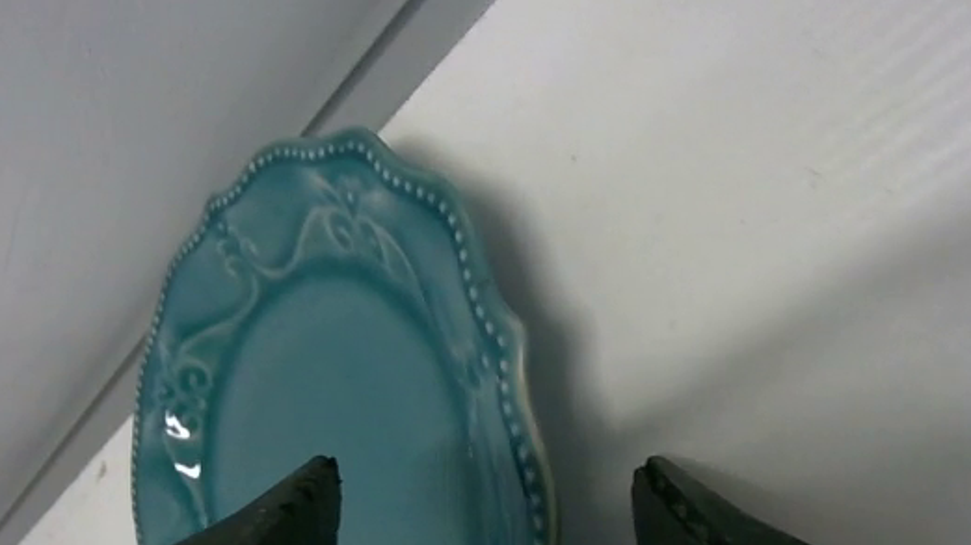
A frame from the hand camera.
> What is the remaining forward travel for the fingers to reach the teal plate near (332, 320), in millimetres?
Still 69 millimetres.
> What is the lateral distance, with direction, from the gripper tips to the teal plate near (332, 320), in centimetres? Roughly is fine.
5 centimetres to the left to line up with the teal plate near (332, 320).
